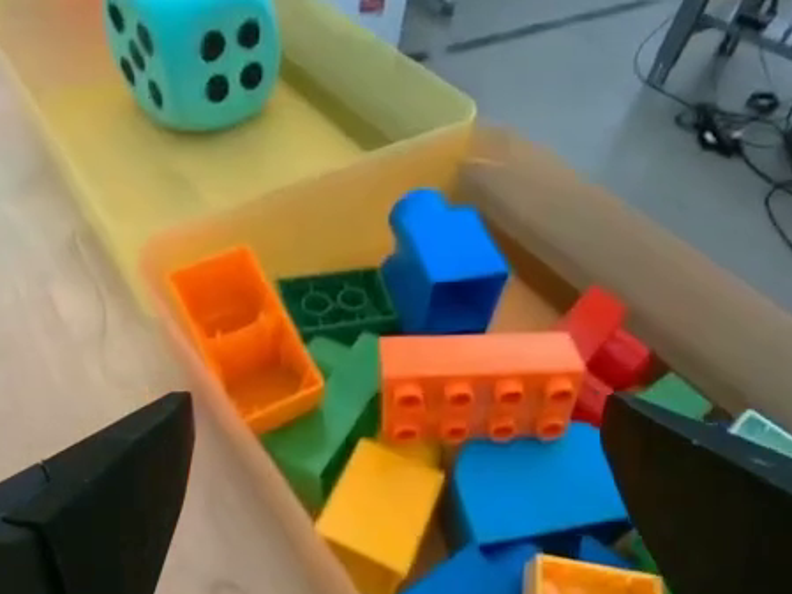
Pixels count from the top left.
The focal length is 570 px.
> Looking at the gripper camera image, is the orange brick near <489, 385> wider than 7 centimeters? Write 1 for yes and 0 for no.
0
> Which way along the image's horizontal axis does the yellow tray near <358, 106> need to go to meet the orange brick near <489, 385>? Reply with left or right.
right
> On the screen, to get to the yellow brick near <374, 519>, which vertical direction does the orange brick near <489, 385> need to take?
down
